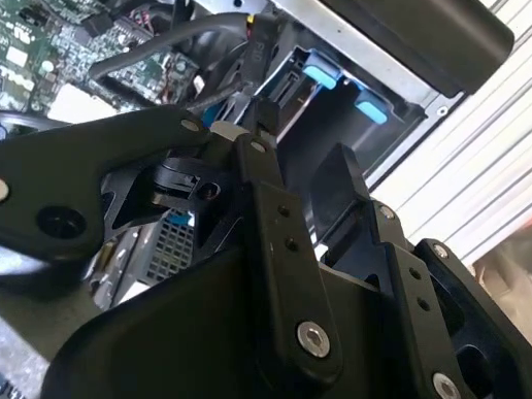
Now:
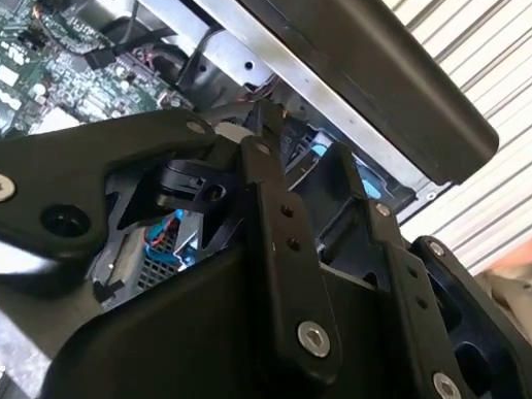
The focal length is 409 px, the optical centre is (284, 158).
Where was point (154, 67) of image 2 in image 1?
[153, 29]
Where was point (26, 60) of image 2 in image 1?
[31, 38]
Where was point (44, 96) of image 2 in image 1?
[54, 73]
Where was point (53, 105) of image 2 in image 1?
[63, 82]
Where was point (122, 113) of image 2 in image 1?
[130, 83]
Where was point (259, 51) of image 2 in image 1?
out of view
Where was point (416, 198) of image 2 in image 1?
[425, 116]
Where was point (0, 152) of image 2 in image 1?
on the gripper
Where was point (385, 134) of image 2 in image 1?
[379, 43]
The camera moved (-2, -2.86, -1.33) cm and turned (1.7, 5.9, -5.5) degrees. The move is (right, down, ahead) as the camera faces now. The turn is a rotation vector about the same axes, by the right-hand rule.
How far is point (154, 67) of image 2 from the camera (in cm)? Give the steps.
Match in image 1: (153, 29)
Lens distortion: small
Corrected for the turn = (153, 29) rotated by (-1.7, -5.9, 5.5) degrees = (119, 23)
Parallax in y = 23 - 67 = -44 px
Pixels from centre = 23 - 158 = -135 px
Depth = (focal length * move down - pixels from centre * move ahead) / parallax = (409 * (-2.86) - (-135) * (-1.33)) / (-44) = (-1169.74 - 179.55) / (-44) = -1349.29 / (-44) = 30.7 cm
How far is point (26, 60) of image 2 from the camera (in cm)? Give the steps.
Match in image 1: (31, 38)
Lens distortion: small
Corrected for the turn = (31, 38) rotated by (-1.7, -5.9, 5.5) degrees = (-15, 16)
Parallax in y = 16 - 60 = -44 px
Pixels from centre = 16 - 158 = -142 px
Depth = (focal length * move down - pixels from centre * move ahead) / parallax = (409 * (-2.86) - (-142) * (-1.33)) / (-44) = (-1169.74 - 188.86) / (-44) = -1358.6 / (-44) = 30.9 cm
